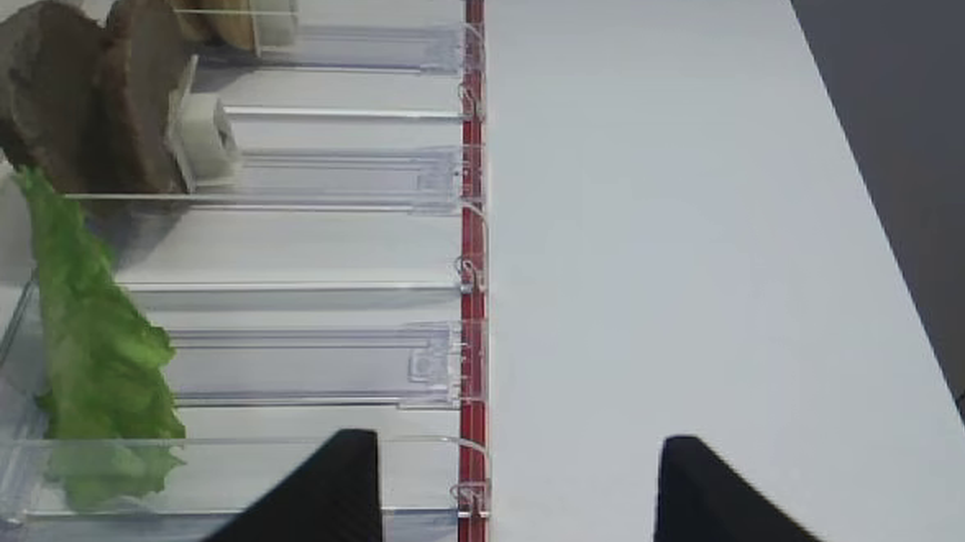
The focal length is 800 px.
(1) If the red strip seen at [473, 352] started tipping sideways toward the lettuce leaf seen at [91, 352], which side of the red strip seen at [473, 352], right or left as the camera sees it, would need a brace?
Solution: left
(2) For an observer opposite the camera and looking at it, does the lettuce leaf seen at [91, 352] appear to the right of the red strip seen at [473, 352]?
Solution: yes
